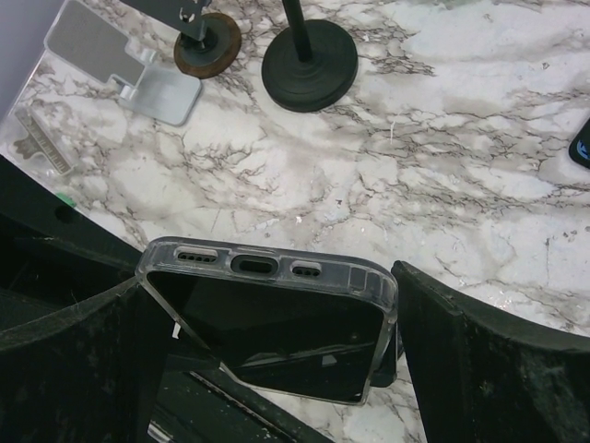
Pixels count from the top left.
**How much more forward travel do the fingers need to be level with the separate stand at (310,64)?**
The approach-axis offset between the TCP and the separate stand at (310,64) is 31.2cm.

**Where does the separate stand at (310,64) sit laterally compared with the fingertips?**
Laterally, the separate stand at (310,64) lies away from the gripper tips by 2.1cm to the right.

**Do you know how far the fingertips are from the phone at (300,323)?**
Distance from the fingertips to the phone at (300,323): 3.8cm.

